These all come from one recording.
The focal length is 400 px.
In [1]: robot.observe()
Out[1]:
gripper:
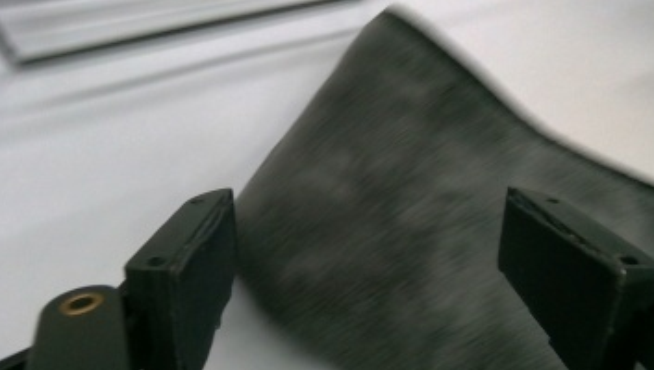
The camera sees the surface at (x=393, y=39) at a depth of 0.194 m.
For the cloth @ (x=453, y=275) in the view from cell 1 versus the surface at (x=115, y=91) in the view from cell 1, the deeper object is the surface at (x=115, y=91) in the view from cell 1.
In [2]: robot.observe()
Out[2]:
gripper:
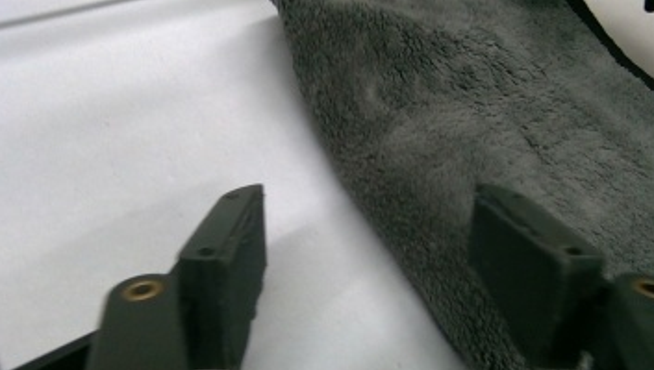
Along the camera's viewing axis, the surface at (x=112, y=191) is 0.121 m out.
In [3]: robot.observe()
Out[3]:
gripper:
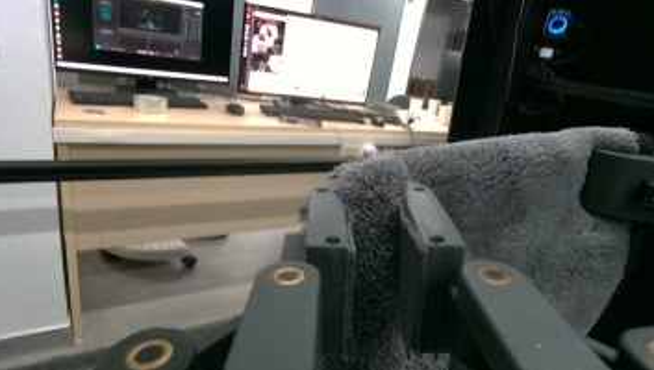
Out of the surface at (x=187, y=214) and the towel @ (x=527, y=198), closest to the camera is the towel @ (x=527, y=198).
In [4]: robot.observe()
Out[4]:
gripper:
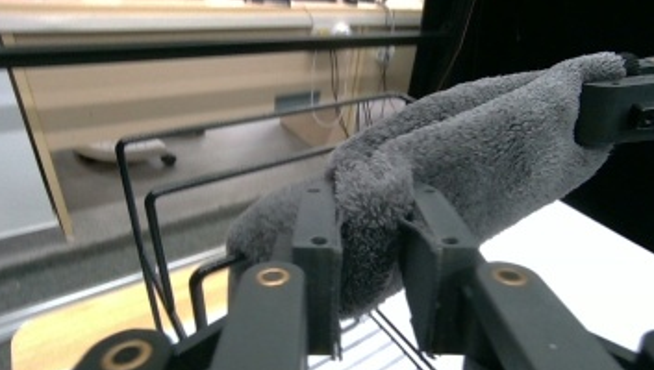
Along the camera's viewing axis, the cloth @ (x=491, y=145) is 0.120 m out.
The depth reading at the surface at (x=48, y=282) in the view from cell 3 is 1.153 m.
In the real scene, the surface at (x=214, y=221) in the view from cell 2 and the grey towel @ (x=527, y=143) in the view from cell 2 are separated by 0.116 m, point to point.
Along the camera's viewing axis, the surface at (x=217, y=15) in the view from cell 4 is 1.226 m out.
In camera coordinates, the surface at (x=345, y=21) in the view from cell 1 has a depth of 0.243 m.
